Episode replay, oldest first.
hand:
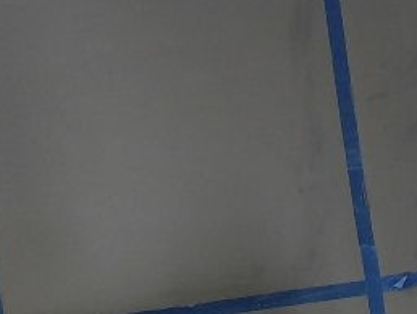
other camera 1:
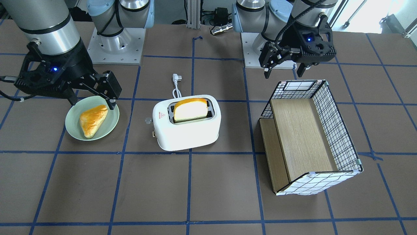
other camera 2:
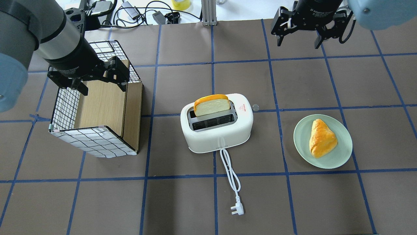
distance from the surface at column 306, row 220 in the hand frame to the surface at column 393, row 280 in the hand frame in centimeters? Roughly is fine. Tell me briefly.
Looks like 7 centimetres.
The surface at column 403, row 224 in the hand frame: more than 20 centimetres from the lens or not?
Yes
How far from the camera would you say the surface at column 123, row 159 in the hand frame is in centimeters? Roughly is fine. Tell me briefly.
49 centimetres, roughly.
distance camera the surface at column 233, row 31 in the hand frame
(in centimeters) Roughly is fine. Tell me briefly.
48 centimetres or so.
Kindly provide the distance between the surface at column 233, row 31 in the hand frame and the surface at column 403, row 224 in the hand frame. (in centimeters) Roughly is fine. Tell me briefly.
Roughly 16 centimetres.
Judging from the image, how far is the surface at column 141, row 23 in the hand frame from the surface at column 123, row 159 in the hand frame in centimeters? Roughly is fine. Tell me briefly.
Straight line: 9 centimetres.
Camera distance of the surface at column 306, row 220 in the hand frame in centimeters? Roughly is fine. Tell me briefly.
Estimated at 48 centimetres.
